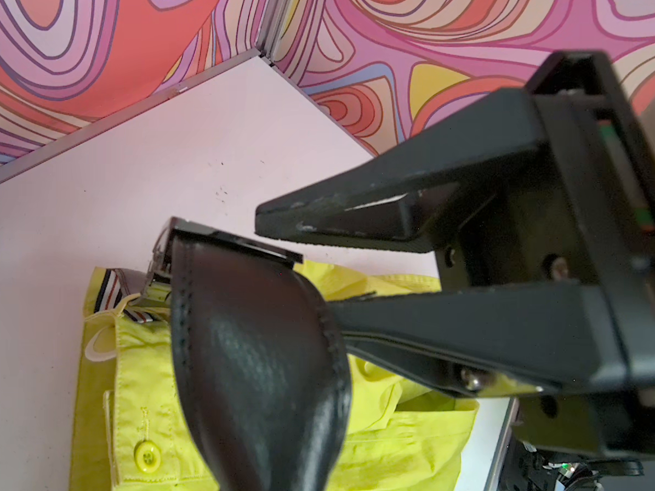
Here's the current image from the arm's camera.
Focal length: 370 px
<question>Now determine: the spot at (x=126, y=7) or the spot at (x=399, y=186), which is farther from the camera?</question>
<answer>spot at (x=126, y=7)</answer>
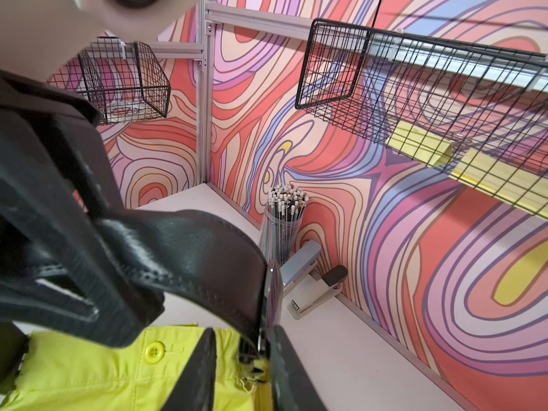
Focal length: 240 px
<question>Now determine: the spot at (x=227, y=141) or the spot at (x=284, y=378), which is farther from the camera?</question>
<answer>spot at (x=227, y=141)</answer>
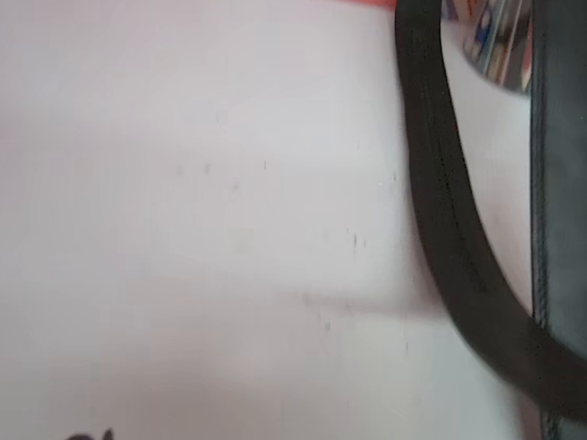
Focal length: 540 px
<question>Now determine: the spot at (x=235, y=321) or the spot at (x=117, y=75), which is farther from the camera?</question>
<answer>spot at (x=117, y=75)</answer>
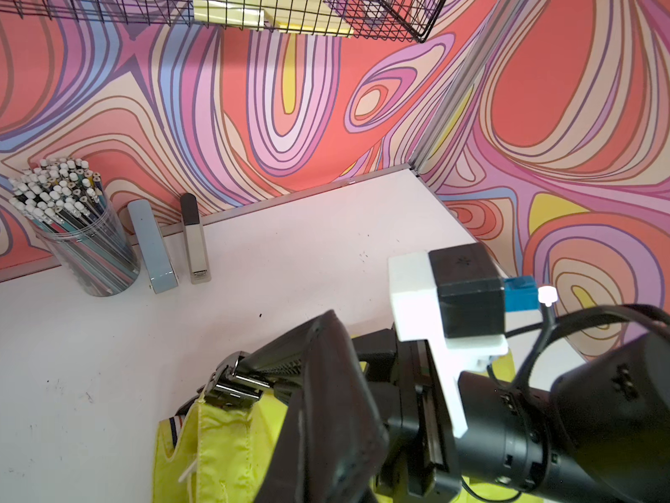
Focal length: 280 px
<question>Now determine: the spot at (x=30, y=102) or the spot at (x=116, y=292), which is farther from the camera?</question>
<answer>spot at (x=116, y=292)</answer>
